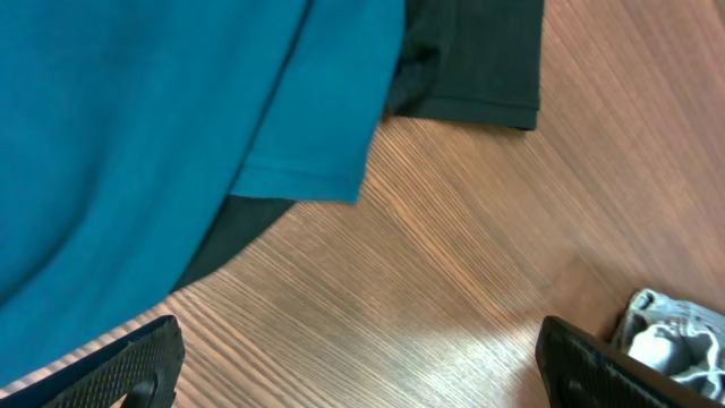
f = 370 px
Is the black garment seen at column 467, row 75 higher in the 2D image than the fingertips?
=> Yes.
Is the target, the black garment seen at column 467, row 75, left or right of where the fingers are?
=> I'm going with right.
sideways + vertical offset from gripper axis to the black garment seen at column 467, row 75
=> It's 7.2cm to the right and 4.1cm up.
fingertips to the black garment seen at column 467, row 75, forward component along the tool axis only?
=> The black garment seen at column 467, row 75: 19.7cm.
